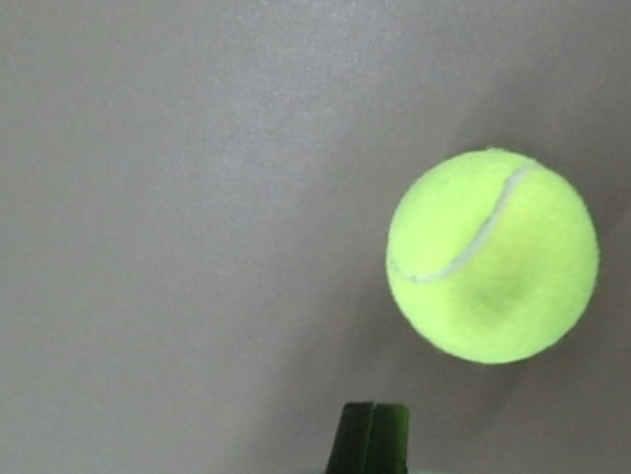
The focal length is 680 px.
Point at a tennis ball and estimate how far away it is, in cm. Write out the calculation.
Position in the image: (493, 251)
Edge pixels: (396, 209), (585, 304)
Size in pixels = sqrt((585 - 396)**2 + (304 - 209)**2) = 212 px
True size ~ 6.3 cm
Depth = focal length * true size / size in pixels = 680 * 6.3 / 212 = 20.2 cm
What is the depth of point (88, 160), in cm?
24.2
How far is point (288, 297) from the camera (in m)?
0.247
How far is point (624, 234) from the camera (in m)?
0.248
